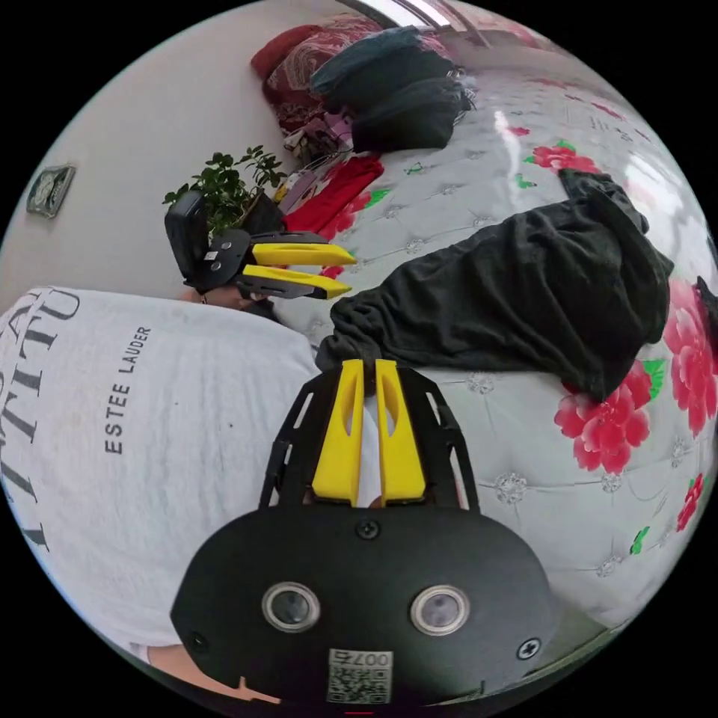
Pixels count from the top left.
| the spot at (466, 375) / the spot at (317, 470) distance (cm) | 18 |
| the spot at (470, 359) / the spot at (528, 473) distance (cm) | 12 |
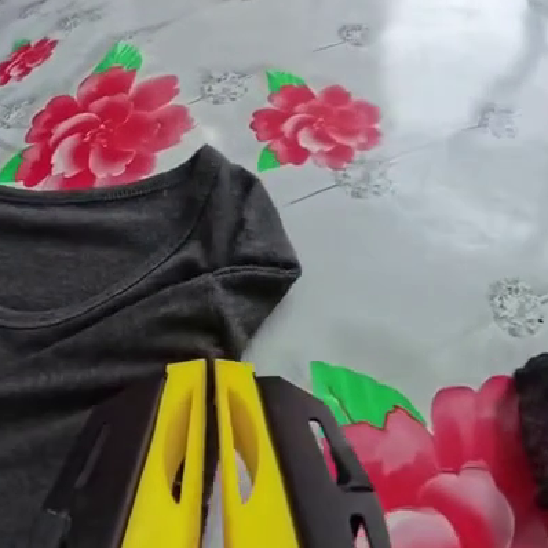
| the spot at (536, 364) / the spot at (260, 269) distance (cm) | 14 |
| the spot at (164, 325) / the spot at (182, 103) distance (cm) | 15 |
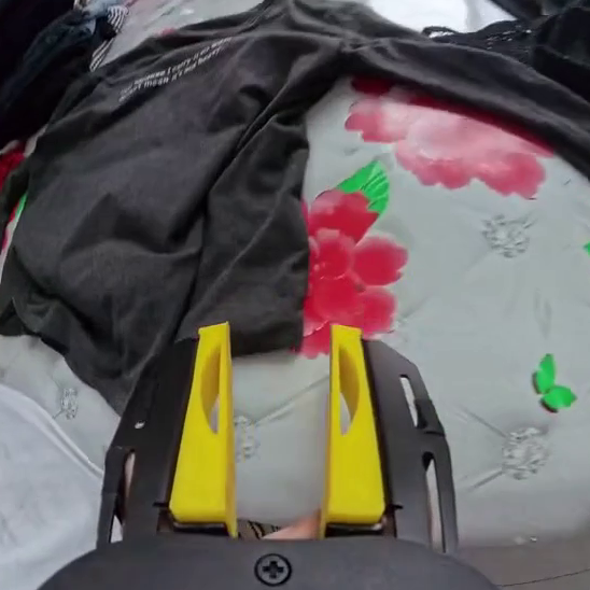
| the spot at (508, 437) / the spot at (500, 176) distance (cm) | 17 |
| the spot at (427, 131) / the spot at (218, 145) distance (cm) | 17 |
